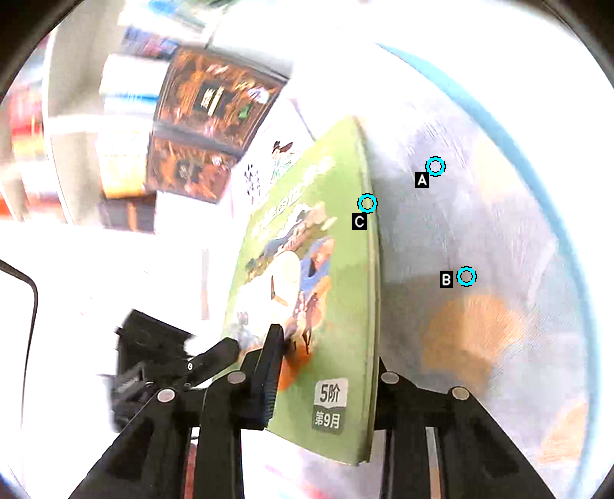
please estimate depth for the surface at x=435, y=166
11.4 centimetres

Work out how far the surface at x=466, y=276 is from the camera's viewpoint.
10.0 centimetres

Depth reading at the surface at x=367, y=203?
11.3 centimetres

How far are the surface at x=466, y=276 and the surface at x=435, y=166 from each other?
6.6 centimetres

